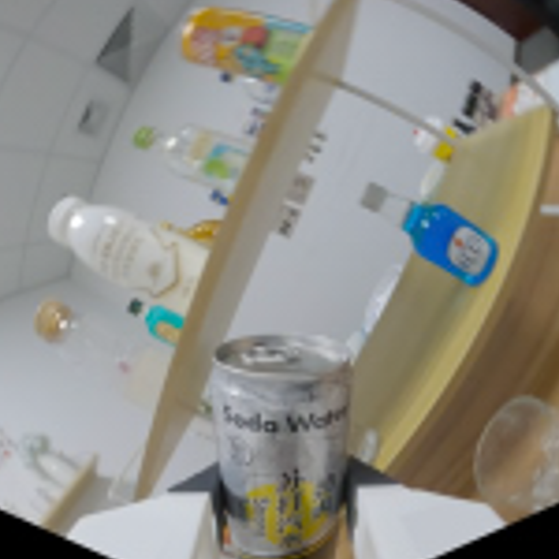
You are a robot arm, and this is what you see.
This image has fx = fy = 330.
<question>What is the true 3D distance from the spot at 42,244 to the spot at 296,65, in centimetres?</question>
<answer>I get 223.9 cm.</answer>
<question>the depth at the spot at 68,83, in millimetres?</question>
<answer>It's about 1298 mm away.</answer>
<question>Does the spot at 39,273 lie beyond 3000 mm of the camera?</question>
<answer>no</answer>
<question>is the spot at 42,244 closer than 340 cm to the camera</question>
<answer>yes</answer>
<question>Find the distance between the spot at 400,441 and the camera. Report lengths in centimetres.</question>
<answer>Looks like 20.0 cm.</answer>
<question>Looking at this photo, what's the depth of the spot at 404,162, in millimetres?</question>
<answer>Somewhere near 1868 mm.</answer>
